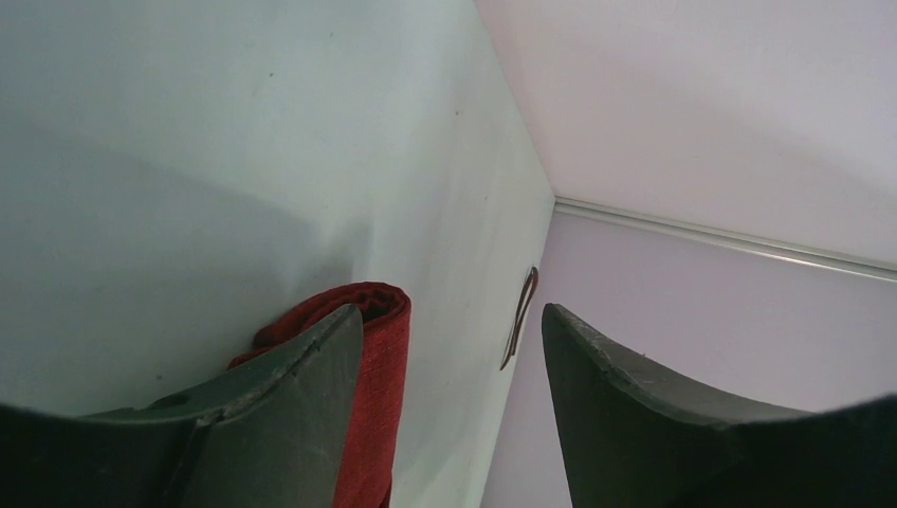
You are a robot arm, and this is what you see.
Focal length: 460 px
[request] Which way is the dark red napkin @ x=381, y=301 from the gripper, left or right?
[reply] left
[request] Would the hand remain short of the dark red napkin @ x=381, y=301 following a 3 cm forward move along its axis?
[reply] nope
